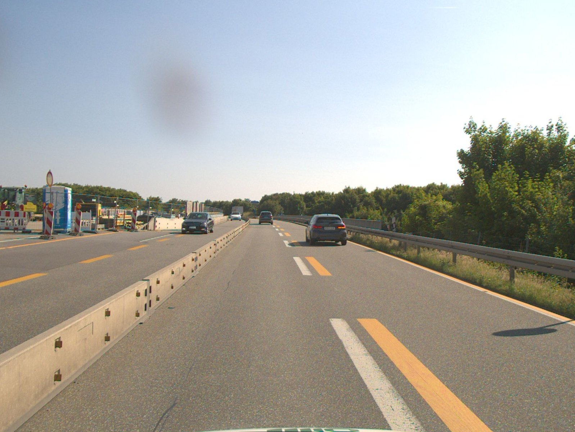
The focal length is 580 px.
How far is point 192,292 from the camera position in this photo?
37.0 feet

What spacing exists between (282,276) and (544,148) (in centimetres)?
1748

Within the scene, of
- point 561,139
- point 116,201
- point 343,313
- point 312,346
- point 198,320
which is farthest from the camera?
point 116,201

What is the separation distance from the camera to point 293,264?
17.7 metres

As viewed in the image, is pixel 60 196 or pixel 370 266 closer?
pixel 370 266

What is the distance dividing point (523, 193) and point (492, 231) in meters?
1.80

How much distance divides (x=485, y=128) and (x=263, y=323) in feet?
78.2

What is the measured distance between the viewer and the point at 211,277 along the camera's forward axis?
1403 cm

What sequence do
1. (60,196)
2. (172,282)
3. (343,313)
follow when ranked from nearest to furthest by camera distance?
(343,313) → (172,282) → (60,196)

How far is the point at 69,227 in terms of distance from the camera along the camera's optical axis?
29785 mm

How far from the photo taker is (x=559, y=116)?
28.0 m

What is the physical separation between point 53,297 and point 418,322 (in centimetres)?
638

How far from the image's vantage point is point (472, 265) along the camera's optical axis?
626 inches

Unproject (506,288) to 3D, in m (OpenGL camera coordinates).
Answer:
(4.63, -1.46, -12.31)

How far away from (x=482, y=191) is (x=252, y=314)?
1763 cm

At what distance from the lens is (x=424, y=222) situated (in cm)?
3569

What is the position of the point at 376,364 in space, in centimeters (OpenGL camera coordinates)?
(94, -148, -612)

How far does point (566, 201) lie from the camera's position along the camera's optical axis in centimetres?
2281

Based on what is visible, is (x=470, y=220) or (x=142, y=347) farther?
(x=470, y=220)

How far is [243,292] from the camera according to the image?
11311mm

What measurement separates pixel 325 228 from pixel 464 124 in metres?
9.02

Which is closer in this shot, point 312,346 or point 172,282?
point 312,346

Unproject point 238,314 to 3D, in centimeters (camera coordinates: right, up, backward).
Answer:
(-76, -144, -896)
